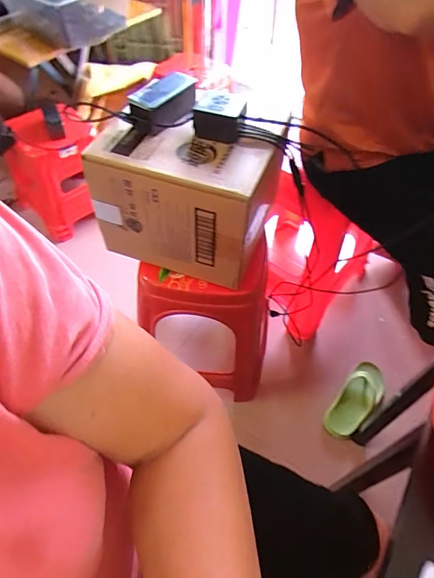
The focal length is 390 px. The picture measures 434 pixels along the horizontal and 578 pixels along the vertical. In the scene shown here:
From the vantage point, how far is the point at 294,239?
5.020 feet

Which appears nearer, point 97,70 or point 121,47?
point 97,70

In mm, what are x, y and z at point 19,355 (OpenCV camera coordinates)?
(-97, 33, 190)

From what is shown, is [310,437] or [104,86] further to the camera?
[104,86]

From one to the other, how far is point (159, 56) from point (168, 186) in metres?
1.287

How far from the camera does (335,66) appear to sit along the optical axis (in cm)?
61.7

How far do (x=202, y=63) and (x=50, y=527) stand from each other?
1631 mm

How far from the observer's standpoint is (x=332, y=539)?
0.661m

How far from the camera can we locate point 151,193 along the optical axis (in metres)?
0.618

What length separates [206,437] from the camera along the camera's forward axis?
26.7 centimetres

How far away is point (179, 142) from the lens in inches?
24.85

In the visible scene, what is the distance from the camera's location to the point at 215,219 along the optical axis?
2.026 feet

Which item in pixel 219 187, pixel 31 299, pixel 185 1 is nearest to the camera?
pixel 31 299

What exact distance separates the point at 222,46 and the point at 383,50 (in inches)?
70.63

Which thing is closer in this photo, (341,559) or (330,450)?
(341,559)

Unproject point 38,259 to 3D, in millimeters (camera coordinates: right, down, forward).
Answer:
(-100, -17, 218)

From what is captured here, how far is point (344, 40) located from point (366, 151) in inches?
8.40

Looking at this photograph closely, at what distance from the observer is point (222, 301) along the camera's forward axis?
2.525 feet

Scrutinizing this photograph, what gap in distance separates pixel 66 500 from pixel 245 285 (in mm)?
582

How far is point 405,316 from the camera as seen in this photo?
119.2 cm

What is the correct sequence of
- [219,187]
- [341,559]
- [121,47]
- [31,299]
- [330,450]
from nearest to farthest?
1. [31,299]
2. [219,187]
3. [341,559]
4. [330,450]
5. [121,47]

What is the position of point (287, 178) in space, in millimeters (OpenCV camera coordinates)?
(167, -261, 922)

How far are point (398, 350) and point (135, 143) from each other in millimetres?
1013
